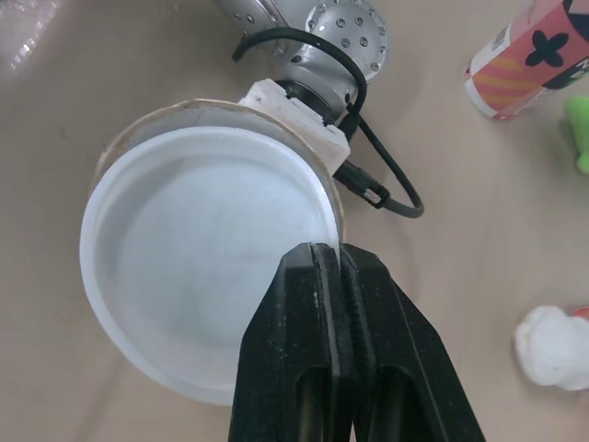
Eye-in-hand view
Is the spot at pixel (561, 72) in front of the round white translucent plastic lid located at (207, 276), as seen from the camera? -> No.
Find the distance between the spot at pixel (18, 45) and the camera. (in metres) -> Approx. 0.230 m.
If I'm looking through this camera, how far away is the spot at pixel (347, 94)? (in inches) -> Approx. 8.2 in.
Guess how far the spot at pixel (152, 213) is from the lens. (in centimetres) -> Approx. 10.3 cm.
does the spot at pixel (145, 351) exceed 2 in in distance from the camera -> Yes.
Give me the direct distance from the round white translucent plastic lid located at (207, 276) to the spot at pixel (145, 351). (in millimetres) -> Approx. 26 mm.
